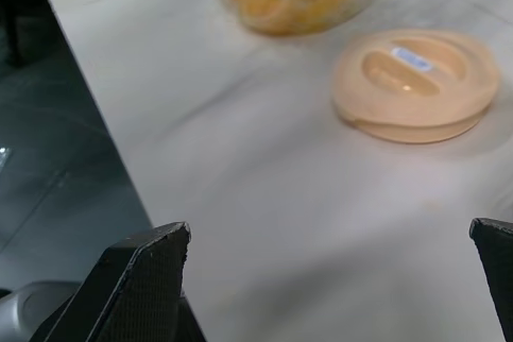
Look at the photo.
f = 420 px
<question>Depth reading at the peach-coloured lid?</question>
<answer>13.3 inches</answer>
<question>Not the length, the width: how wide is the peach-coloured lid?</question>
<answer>5.1 inches</answer>
